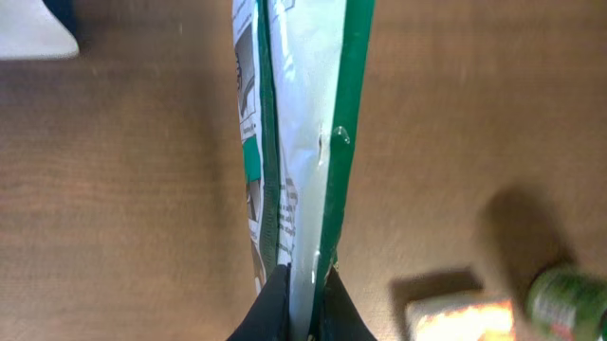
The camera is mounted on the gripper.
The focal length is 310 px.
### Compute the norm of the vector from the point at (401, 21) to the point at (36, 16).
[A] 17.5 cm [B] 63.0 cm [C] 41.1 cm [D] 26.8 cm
[D]

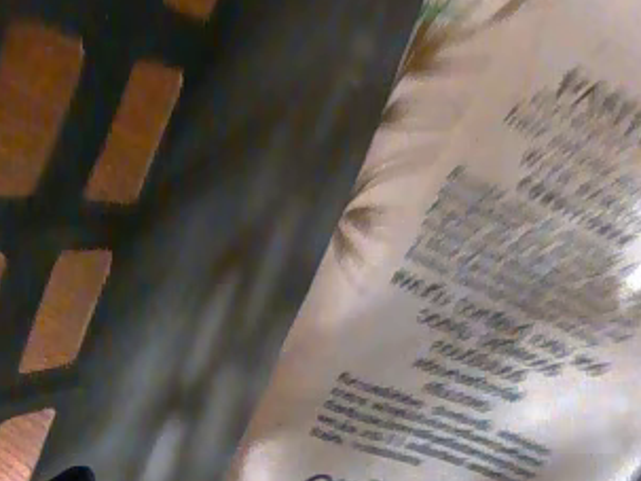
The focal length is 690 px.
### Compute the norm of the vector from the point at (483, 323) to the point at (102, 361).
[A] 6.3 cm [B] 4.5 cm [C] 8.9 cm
[C]

